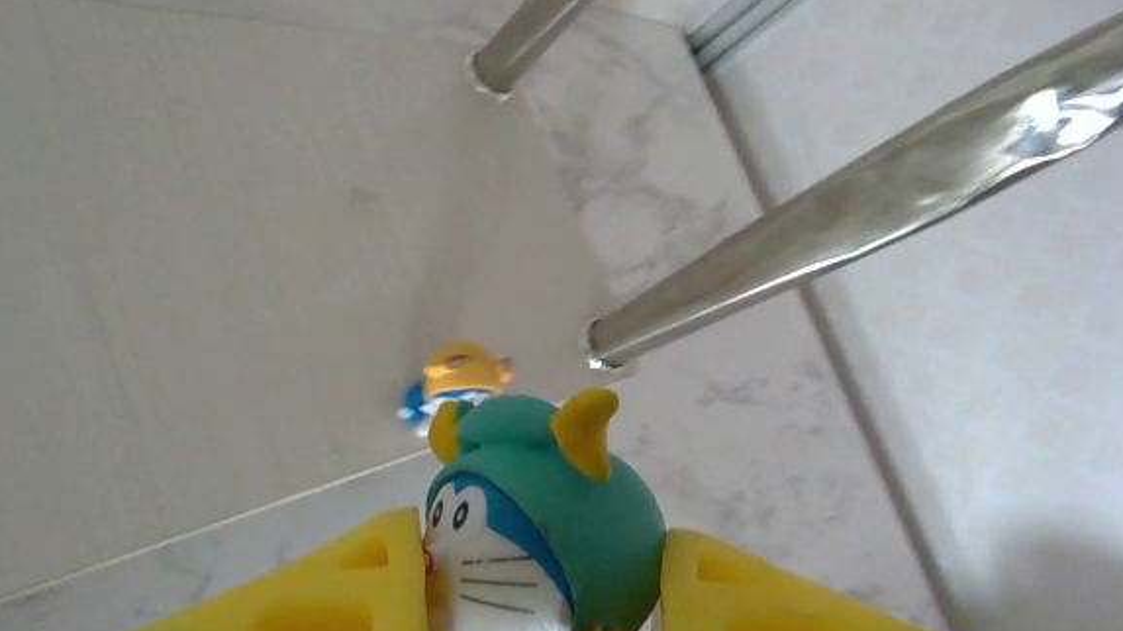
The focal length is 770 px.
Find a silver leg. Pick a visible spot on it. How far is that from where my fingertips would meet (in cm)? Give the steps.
Where the fingertips would meet: at (551, 573), depth ~ 9.5 cm
Silver leg: at (1080, 91), depth ~ 23.3 cm
Forward = object depth - fingertip depth = 23.3 - 9.5 = 13.8 cm
Right of the fingertips ~ 16.4 cm
Down from the fingertips ~ -10.4 cm
Distance = sqrt(forward**2 + right**2 + down**2) = sqrt(13.8**2 + 16.4**2 + (-10.4)**2) = 23.8 cm
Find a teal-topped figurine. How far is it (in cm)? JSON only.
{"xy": [543, 528], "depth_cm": 8.7}
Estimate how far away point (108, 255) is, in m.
0.252
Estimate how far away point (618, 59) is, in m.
0.638
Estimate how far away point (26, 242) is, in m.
0.237
